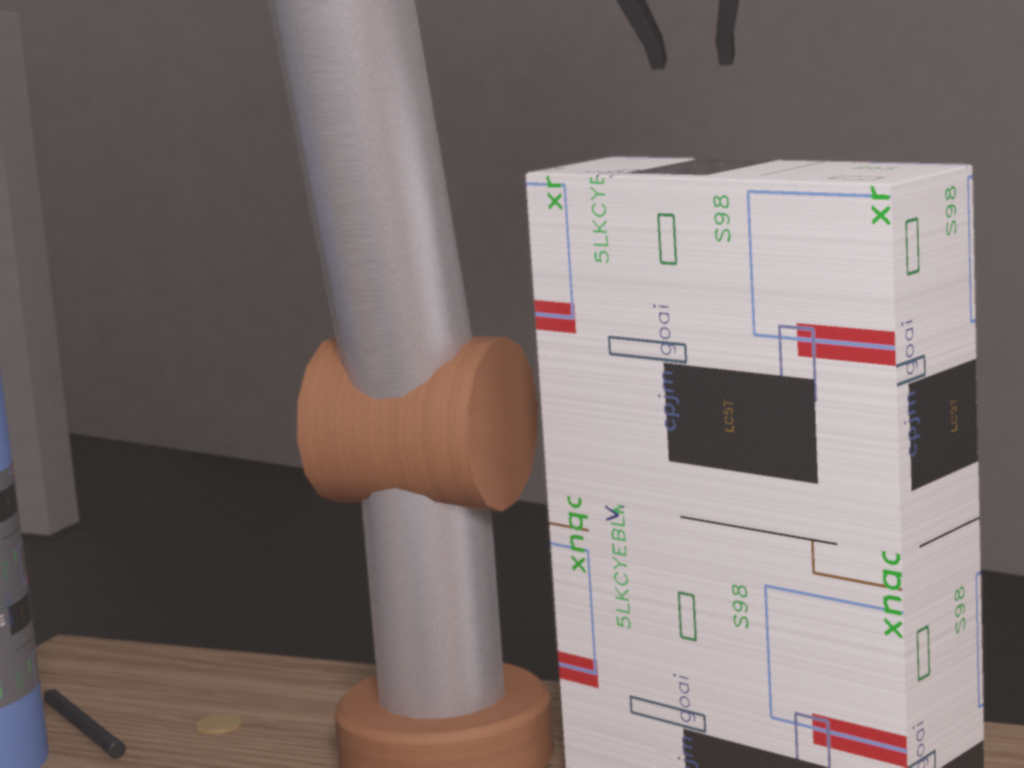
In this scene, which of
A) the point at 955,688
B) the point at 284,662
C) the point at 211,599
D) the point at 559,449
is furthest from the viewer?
the point at 211,599

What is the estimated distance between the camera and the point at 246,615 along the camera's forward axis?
325.8cm

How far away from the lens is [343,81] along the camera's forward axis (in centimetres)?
84.3

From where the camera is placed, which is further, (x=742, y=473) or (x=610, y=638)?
(x=610, y=638)

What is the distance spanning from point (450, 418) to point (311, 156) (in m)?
0.13

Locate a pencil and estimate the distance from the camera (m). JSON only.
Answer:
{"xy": [85, 724], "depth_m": 1.037}

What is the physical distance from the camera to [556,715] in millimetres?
1025

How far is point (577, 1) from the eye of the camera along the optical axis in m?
3.50

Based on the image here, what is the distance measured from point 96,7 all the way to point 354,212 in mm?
3609

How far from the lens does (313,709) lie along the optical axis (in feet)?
3.47

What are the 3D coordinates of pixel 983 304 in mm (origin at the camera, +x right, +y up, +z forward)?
(741, 125, 3128)

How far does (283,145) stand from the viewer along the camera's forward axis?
4.03 metres

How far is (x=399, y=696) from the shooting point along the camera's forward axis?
94.3cm

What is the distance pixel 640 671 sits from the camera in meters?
0.89

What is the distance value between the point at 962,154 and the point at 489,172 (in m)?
0.96

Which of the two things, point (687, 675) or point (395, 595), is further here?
point (395, 595)

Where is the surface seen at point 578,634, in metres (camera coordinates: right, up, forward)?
(0.031, -0.115, 0.915)

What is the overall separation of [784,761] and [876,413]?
16.6cm
